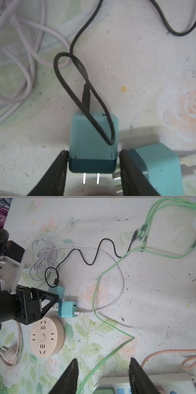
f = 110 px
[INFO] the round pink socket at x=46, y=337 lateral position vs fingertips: left by 14.9 centimeters
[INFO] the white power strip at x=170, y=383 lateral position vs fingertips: right by 11.8 centimeters
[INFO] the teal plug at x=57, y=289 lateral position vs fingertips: left by 12.6 centimeters
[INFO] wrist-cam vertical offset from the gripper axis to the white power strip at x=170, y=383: down by 11.6 centimeters
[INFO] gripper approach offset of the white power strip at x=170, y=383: 4.7 centimeters
